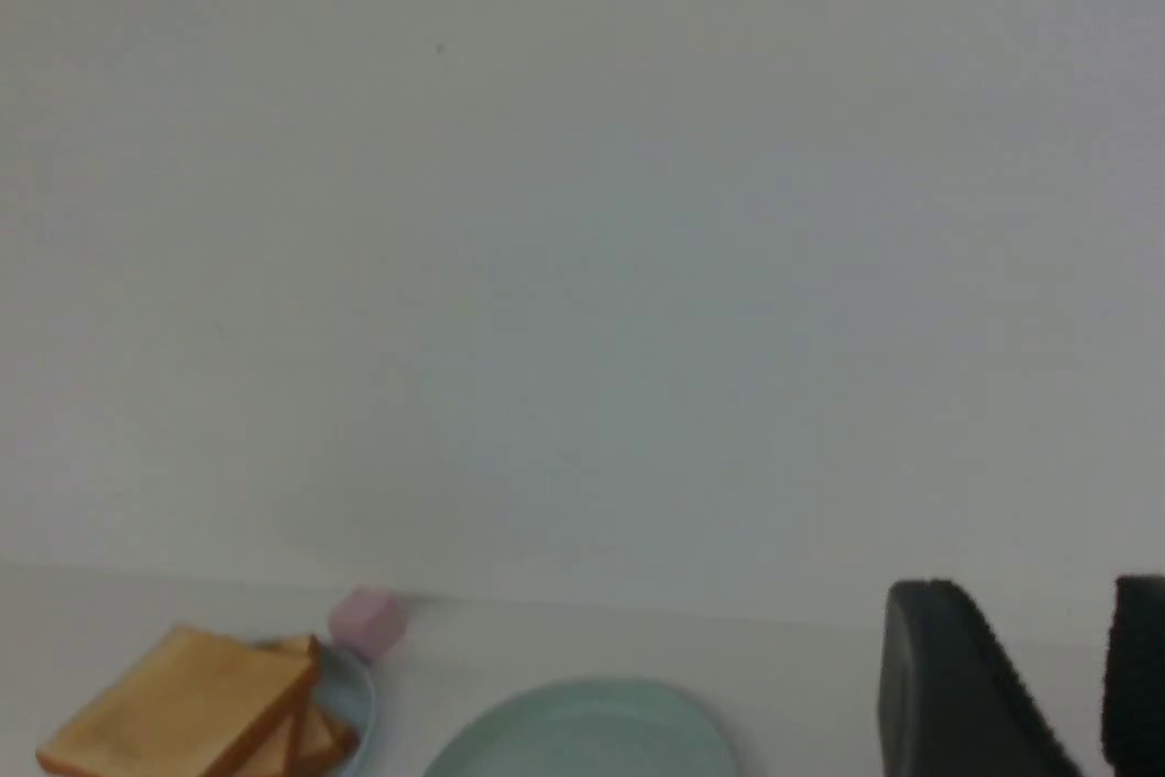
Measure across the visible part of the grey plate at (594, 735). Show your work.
Physical span: about 16.5 cm
Edge pixels: (458, 736), (721, 736)
Span in the image = 721 - 458 = 263 px
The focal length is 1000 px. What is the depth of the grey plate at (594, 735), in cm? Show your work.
Distance from the camera = focal length * physical span / span in the image = 1000 * 16.5 / 263 = 62.7 cm
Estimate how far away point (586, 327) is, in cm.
60.9
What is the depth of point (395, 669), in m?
0.71
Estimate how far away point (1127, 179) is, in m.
0.49
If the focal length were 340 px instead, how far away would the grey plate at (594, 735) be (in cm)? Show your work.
Distance from the camera = focal length * physical span / span in the image = 340 * 16.5 / 263 = 21.3 cm
